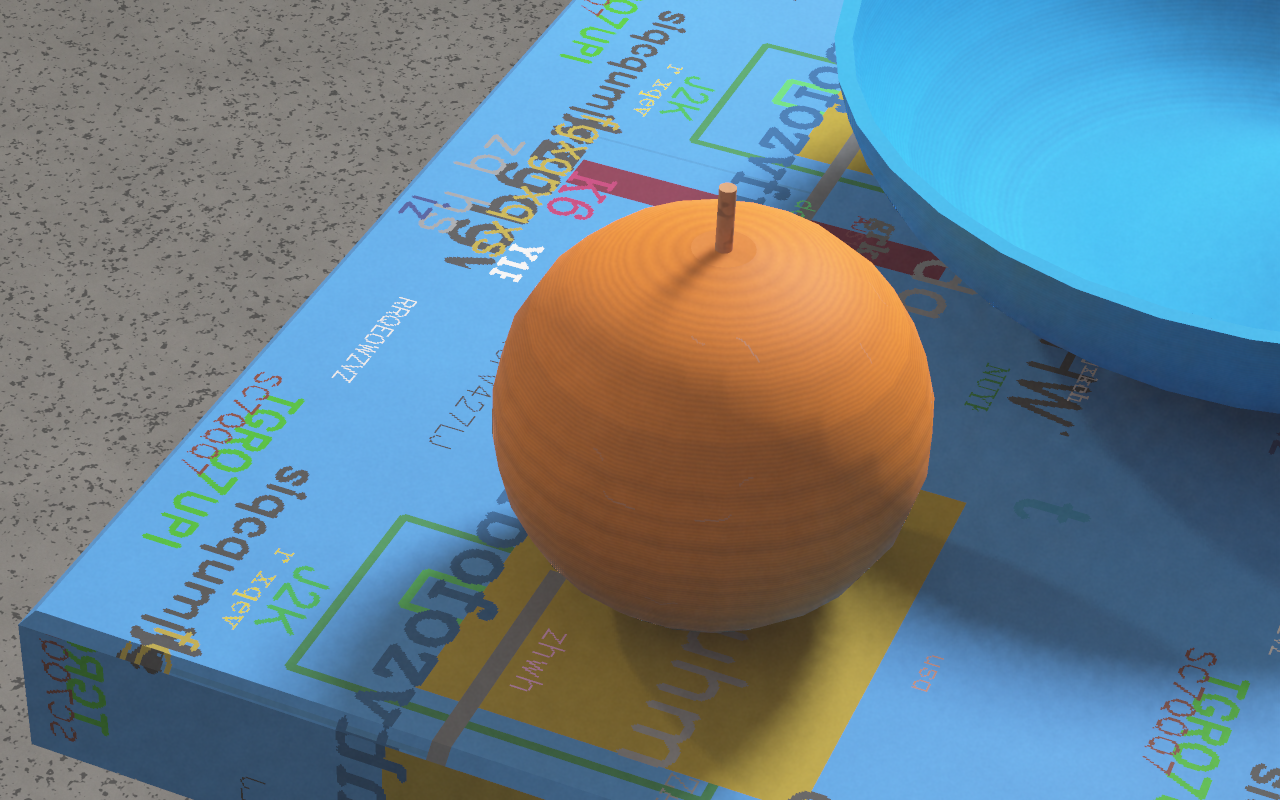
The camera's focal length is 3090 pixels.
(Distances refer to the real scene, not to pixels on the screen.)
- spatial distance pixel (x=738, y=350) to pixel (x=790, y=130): 152 millimetres
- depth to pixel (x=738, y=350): 418 millimetres
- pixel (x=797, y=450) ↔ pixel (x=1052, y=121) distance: 155 millimetres
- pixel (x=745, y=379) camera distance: 416 millimetres
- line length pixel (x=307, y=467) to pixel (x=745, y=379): 93 millimetres
